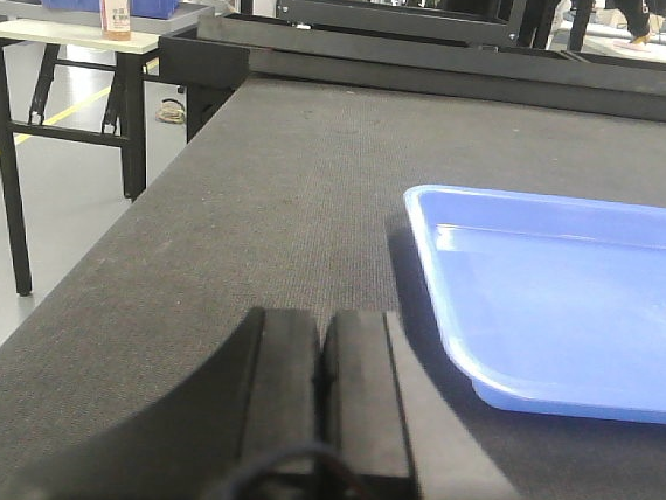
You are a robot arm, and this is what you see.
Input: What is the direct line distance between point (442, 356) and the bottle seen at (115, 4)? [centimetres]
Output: Approx. 117.6 centimetres
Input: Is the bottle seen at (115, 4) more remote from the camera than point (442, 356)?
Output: Yep
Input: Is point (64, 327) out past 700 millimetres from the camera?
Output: Nope
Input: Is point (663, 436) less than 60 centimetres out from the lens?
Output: Yep
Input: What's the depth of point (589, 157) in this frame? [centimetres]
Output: Approx. 76.6 centimetres
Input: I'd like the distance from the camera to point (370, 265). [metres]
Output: Approx. 0.439 metres
